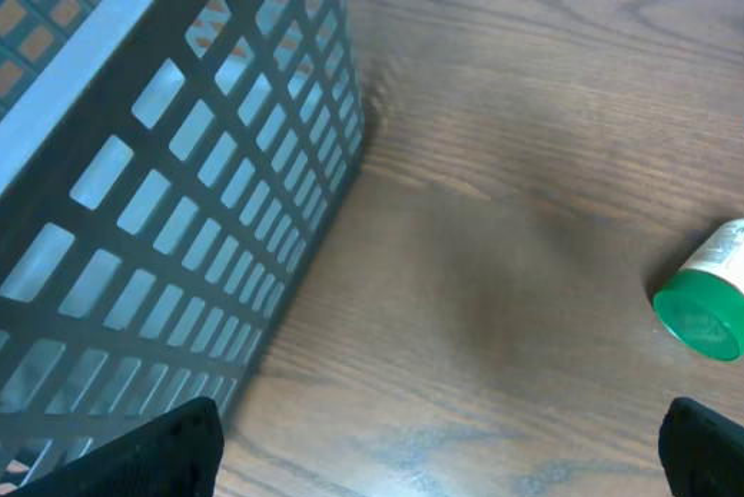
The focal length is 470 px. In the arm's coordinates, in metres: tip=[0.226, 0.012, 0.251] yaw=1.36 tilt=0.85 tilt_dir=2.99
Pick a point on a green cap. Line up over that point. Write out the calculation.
Green cap: pixel (706, 310)
Where the gripper would land: (456, 442)
Gap right in the image: about 0.163 m
Gap up in the image: about 0.080 m
Image right, in the arm's axes = (cos(yaw), sin(yaw)) = (cos(1.36), sin(1.36)) = (0.209, 0.978)
Image up, in the arm's axes = (-sin(yaw), cos(yaw)) = (-0.978, 0.209)
Move = gap right * image right + gap up * image up = 0.163 * (0.209, 0.978) + 0.080 * (-0.978, 0.209) = (-0.044, 0.176) m
New position = tip + move = (0.226, 0.012) + (-0.044, 0.176) = (0.182, 0.188) m
Distance to move = sqrt((-0.044)^2 + 0.176^2) = 0.181 m
Lined up already (within 0.02 m)? 0.181 >= 0.02, so no
